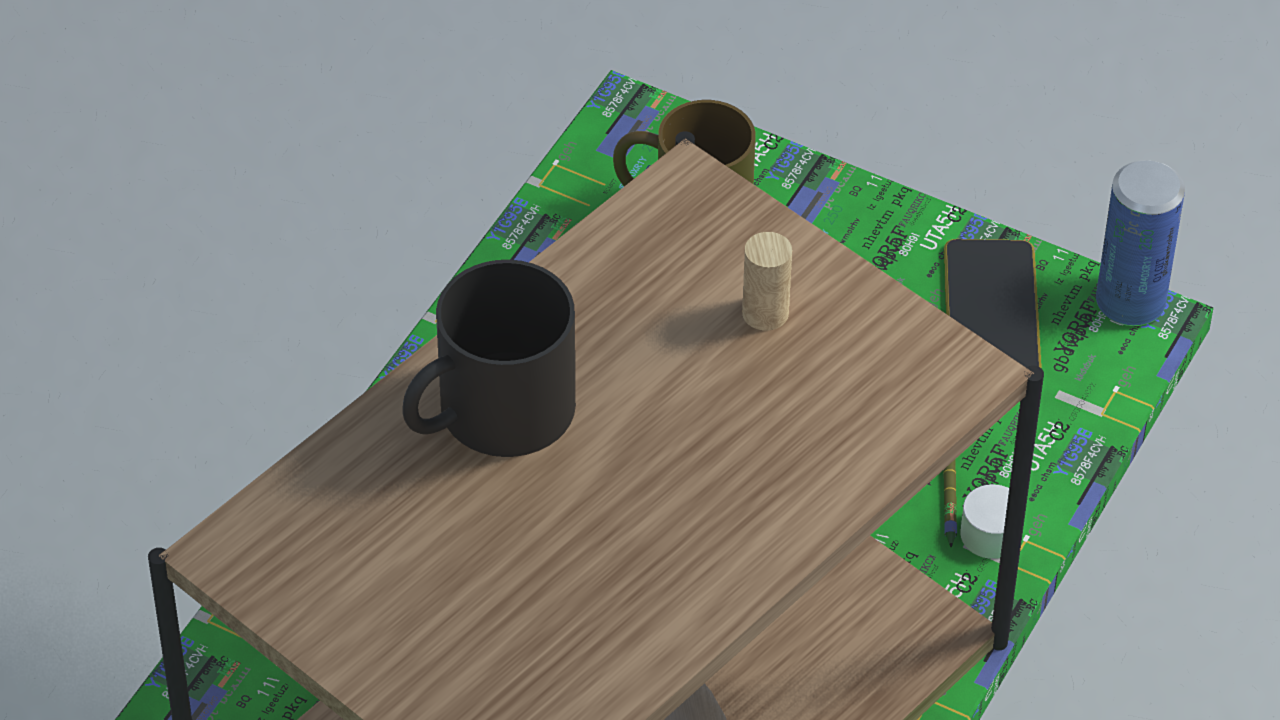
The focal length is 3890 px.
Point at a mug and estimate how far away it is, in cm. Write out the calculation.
Pixel: (501, 360)
Opposite edges: (475, 450), (533, 264)
Apparent size = sqrt((533 - 475)^2 + (450 - 264)^2) = 195 px
Physical size ≈ 12.4 cm
Distance from the camera = focal length * physical size / apparent size = 3890 * 12.4 / 195 = 247.4 cm
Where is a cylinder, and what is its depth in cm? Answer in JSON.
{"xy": [767, 281], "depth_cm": 250.2}
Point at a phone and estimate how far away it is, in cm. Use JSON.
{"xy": [995, 294], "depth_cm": 294.4}
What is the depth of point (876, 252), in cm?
298.1
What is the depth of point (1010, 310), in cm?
293.4
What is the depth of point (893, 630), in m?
2.730
